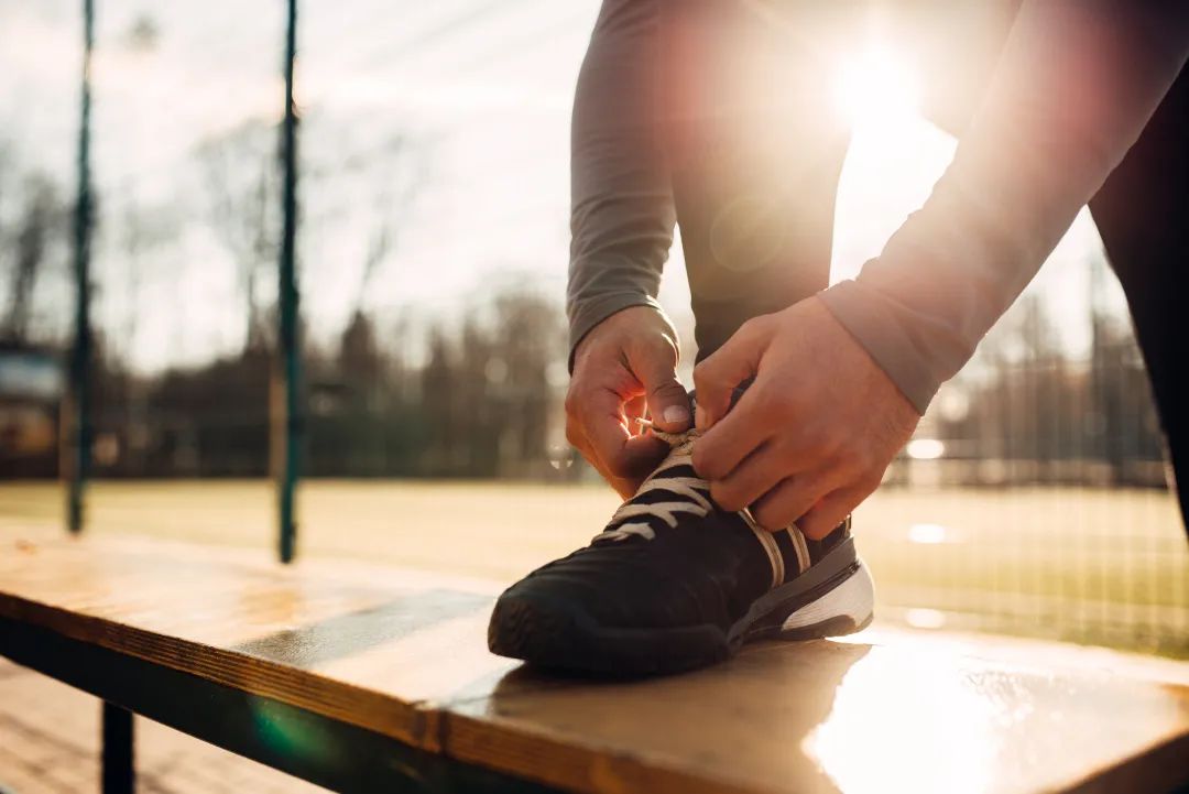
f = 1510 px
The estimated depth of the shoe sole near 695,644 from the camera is 0.945 m.
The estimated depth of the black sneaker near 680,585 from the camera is 0.954 m.
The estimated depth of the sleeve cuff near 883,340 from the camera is 0.928 m.
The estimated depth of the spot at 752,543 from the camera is 1.017 m.
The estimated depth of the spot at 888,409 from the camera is 0.940 m.
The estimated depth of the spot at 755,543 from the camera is 1.020 m.
